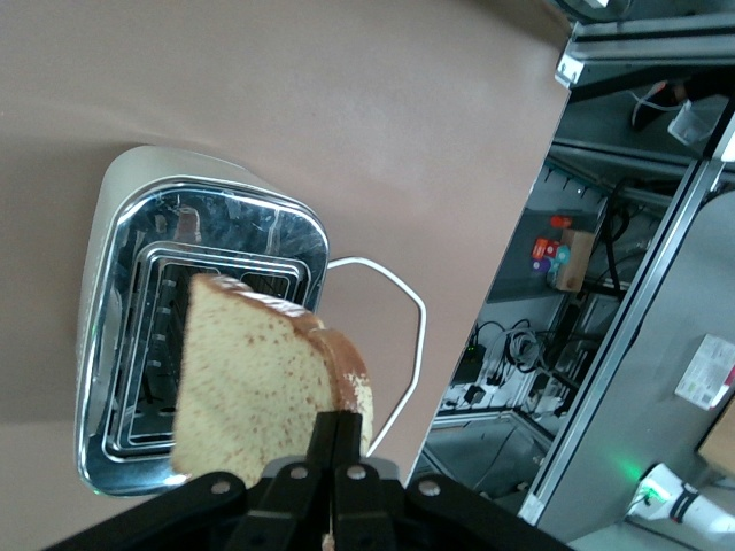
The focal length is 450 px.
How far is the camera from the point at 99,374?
0.952 ft

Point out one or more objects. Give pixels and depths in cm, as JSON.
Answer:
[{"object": "bread", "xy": [247, 385], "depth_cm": 19.8}]

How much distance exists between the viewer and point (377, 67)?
1.642 ft

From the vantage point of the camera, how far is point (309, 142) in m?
0.492

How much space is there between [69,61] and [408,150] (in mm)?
357

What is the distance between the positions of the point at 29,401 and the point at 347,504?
18.82 inches

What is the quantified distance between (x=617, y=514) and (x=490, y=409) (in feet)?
2.282

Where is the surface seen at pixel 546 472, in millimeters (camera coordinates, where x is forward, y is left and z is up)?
(1265, -504, -560)

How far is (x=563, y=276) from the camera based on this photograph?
74.93 inches

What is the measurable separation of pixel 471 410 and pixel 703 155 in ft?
4.766

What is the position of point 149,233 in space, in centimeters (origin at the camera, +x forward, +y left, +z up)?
(27.1, 13.5, 2.7)

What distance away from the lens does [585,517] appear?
1.461m

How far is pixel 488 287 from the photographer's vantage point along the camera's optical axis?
29.07 inches

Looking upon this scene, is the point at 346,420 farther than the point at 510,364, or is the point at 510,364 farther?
the point at 510,364

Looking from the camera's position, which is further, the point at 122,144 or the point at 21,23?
the point at 122,144

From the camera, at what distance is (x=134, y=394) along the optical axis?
1.005ft

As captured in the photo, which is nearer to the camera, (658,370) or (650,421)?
(658,370)

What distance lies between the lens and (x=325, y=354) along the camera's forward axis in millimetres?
167
